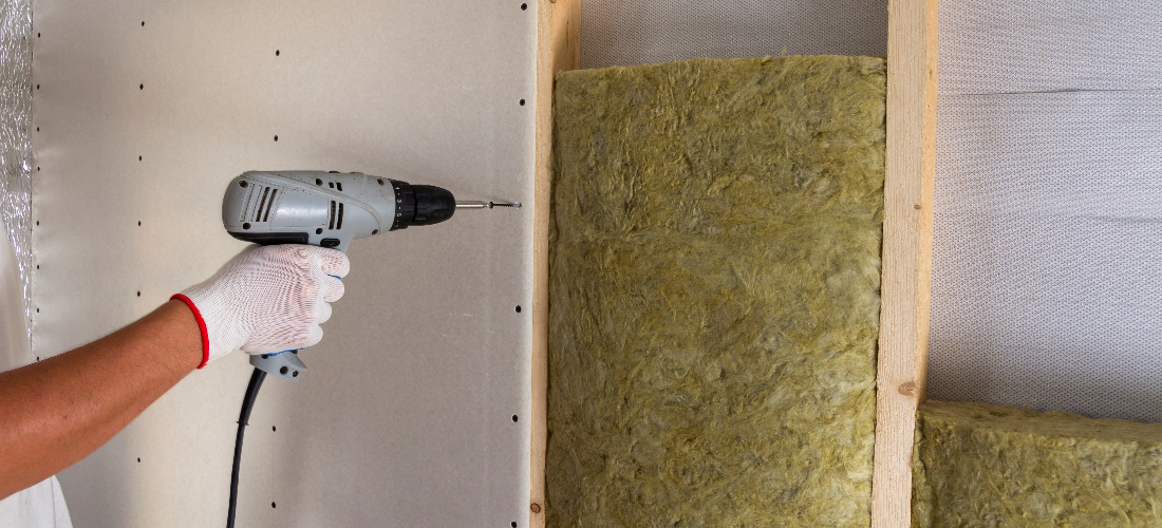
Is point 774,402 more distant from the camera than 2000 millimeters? no
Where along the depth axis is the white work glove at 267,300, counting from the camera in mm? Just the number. 851
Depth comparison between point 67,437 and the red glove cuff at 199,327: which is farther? red glove cuff at 199,327
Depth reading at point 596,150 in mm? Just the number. 949
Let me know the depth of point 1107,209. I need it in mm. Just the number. 866
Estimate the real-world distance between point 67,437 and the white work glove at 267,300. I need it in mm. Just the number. 227
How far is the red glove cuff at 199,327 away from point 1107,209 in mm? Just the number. 918
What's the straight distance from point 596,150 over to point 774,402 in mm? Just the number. 339
